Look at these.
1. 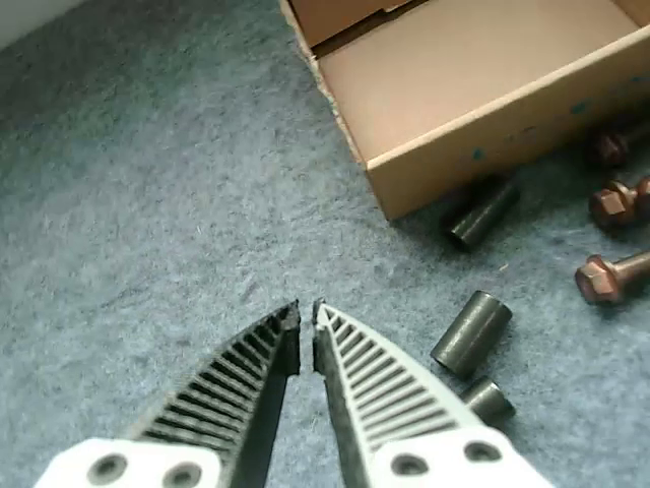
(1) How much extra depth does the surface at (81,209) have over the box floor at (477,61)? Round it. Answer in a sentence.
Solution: From the camera, the surface at (81,209) is more distant than the box floor at (477,61) by 6 centimetres.
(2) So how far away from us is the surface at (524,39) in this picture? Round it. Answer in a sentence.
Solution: Looking through the camera, the surface at (524,39) is about 24 centimetres away.
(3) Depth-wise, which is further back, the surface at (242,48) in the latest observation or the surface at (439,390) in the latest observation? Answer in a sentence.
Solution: Between the surface at (439,390) in the latest observation and the surface at (242,48) in the latest observation, the one that lies farther from the camera is the surface at (242,48) in the latest observation.
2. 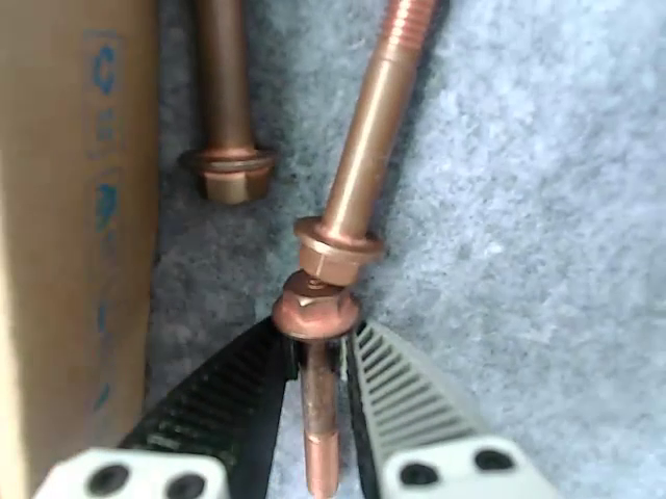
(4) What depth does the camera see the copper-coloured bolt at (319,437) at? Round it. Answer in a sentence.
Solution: The distance from the camera to the copper-coloured bolt at (319,437) is 13 centimetres.
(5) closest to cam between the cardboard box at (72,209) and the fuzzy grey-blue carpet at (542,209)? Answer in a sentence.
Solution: In the depth comparison of the cardboard box at (72,209) and the fuzzy grey-blue carpet at (542,209), the closer one is the cardboard box.
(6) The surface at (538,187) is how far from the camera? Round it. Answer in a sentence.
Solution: The depth of the surface at (538,187) is 10 centimetres.
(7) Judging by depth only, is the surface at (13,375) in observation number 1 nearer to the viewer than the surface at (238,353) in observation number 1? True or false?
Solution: false
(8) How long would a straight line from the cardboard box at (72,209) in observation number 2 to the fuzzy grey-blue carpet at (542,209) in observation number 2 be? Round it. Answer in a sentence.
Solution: The cardboard box at (72,209) in observation number 2 and the fuzzy grey-blue carpet at (542,209) in observation number 2 are 10 centimetres apart.
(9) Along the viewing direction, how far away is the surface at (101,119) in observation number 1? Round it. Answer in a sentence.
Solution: The scene depth at the surface at (101,119) in observation number 1 is 33 centimetres.
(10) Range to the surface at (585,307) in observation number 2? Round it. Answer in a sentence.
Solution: Judging by eye, the surface at (585,307) in observation number 2 is 12 centimetres from the camera.
